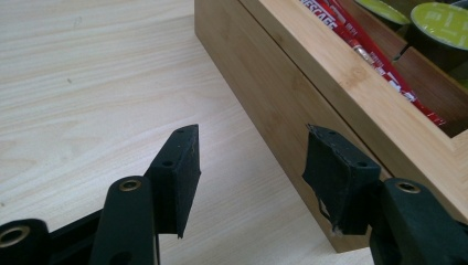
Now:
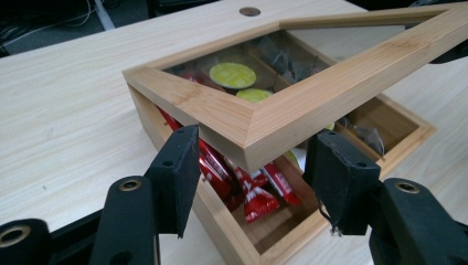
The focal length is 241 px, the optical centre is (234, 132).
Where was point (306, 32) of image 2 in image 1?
out of view
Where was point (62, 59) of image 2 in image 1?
out of view
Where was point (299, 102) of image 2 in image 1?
out of view
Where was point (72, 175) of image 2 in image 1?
[105, 72]
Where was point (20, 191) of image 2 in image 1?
[38, 80]
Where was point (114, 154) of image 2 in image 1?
[159, 57]
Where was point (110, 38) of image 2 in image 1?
out of view
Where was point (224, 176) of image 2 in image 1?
hidden
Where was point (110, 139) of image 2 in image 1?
[154, 40]
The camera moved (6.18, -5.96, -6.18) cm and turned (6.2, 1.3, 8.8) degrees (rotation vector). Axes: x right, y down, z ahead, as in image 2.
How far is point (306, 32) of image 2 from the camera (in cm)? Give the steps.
In image 1: out of view, so can't triangulate
Depth ≈ 30.0 cm
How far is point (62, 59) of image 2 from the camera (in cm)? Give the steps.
In image 1: out of view, so can't triangulate
Depth ≈ 40.5 cm
